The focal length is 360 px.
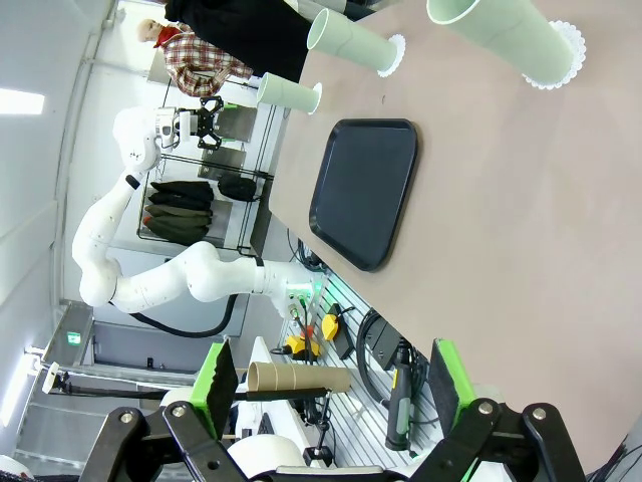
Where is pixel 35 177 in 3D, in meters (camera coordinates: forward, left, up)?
(2.619, 2.687, 0.705)

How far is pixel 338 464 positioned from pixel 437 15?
968 millimetres

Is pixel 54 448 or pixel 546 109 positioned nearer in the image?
pixel 546 109

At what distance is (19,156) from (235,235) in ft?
9.548

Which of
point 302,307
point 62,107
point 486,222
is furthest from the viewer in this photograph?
point 62,107

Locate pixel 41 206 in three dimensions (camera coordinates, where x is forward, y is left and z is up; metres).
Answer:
(2.917, 2.854, 0.468)

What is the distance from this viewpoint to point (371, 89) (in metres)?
0.691

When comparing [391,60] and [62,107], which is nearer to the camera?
[391,60]

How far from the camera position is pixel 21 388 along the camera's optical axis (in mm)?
2428

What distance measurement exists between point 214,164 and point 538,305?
4279 millimetres

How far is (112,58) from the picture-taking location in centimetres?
327.5

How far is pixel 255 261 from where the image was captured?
108.7 cm

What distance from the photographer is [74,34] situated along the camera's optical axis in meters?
2.495

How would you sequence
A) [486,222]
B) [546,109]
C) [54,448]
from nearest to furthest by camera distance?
[546,109] < [486,222] < [54,448]

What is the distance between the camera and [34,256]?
280.8cm

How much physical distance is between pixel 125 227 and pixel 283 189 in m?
3.847

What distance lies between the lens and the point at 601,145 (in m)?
0.268

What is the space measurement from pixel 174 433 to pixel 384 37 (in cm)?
78.5

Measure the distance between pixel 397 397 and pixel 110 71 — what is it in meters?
4.391

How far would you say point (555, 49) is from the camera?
275 millimetres

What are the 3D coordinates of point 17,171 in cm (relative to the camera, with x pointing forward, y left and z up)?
(221.7, 253.4, 67.6)

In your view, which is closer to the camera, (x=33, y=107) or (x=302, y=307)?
(x=302, y=307)

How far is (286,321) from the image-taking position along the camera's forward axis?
1183 mm
